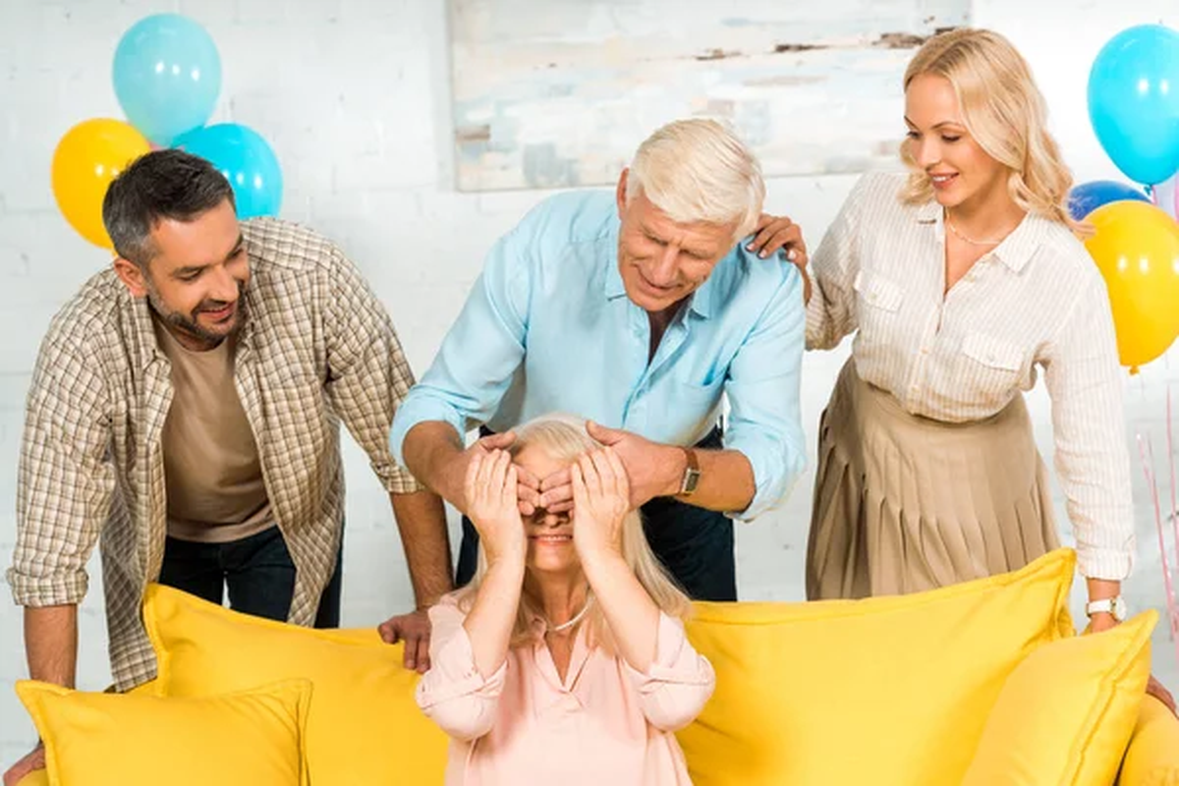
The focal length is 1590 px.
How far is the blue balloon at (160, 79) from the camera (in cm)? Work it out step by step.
Opposite edges: (166, 13), (166, 146)
Actual span ≈ 29.0 cm
Span in pixels = 146 - 13 = 133 px
Distance = focal length · actual span / span in pixels = 1590 · 29.0 / 133 = 346.7 cm
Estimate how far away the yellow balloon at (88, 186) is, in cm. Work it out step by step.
Opposite edges: (123, 121), (78, 234)
Actual span ≈ 26.3 cm
Span in pixels = √((123 - 78)² + (234 - 121)²) = 122 px
Distance = focal length · actual span / span in pixels = 1590 · 26.3 / 122 = 342.8 cm
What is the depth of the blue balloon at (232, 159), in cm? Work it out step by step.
Opposite edges: (195, 128), (278, 215)
Actual span ≈ 26.1 cm
Span in pixels = √((278 - 195)² + (215 - 128)²) = 120 px
Distance = focal length · actual span / span in pixels = 1590 · 26.1 / 120 = 345.8 cm
